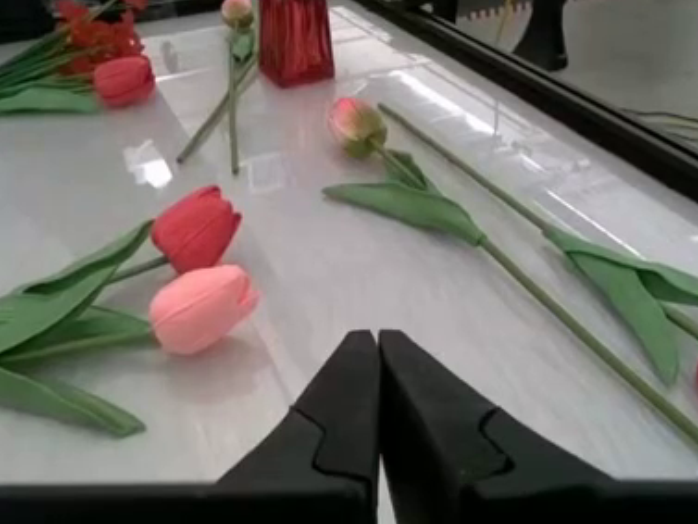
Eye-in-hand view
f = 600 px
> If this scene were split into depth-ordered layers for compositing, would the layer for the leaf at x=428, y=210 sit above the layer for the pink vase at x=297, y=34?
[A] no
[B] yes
[B]
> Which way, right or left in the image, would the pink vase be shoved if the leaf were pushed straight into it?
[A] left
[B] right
[A]
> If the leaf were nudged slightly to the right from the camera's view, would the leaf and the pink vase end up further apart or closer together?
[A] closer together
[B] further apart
[B]
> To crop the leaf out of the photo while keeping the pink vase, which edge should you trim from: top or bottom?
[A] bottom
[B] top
[A]
